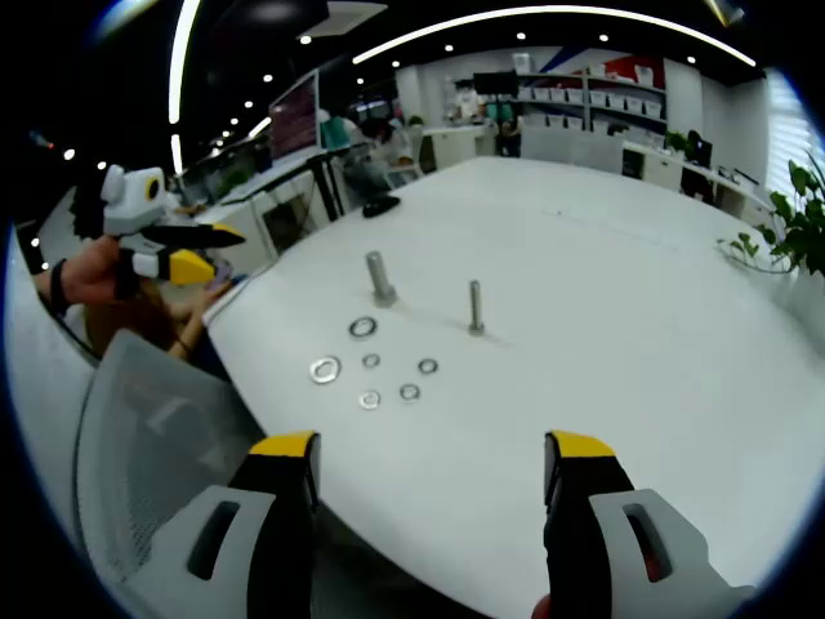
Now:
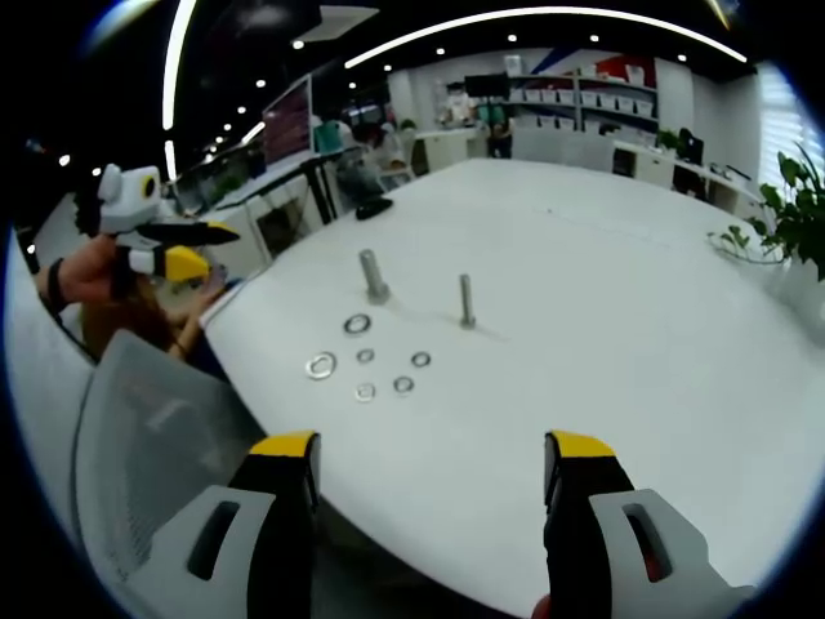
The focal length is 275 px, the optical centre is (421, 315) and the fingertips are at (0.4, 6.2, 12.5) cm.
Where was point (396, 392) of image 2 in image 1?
[402, 400]
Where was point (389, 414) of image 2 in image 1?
[394, 421]
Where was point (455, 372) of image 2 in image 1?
[462, 378]
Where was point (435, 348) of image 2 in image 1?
[442, 355]
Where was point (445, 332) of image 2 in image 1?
[453, 337]
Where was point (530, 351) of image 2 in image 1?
[538, 359]
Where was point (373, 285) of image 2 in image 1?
[379, 288]
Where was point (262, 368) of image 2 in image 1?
[265, 369]
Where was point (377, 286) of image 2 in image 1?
[383, 289]
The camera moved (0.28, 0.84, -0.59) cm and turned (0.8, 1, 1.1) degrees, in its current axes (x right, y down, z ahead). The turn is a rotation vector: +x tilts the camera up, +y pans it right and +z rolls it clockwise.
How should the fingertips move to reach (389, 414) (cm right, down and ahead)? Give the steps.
In image 1: (394, 421)
Lens distortion: too large to triangulate
Depth ≈ 22.3 cm
Right of the camera ≈ -2.7 cm
Down from the camera ≈ 8.5 cm
From the fingertips = (right, down, depth) - fingertips = (-2.7, 8.5, 22.3) - (0.4, 6.2, 12.5) = (-3.1, 2.3, 9.8) cm
Is that point where the fingertips would close? no
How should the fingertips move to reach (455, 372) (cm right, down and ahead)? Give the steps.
In image 1: (462, 378)
Lens distortion: too large to triangulate
Depth ≈ 24.6 cm
Right of the camera = (x - centre x) × depth / focal length = (455 - 421) × 24.6 / 275 = 3.0 cm
Down from the camera = (y - centre y) × depth / focal length = (372 - 315) × 24.6 / 275 = 5.1 cm
From the fingertips = (right, down, depth) - fingertips = (3.0, 5.1, 24.6) - (0.4, 6.2, 12.5) = (2.6, -1.1, 12.1) cm
Is that point where the fingertips would close? no
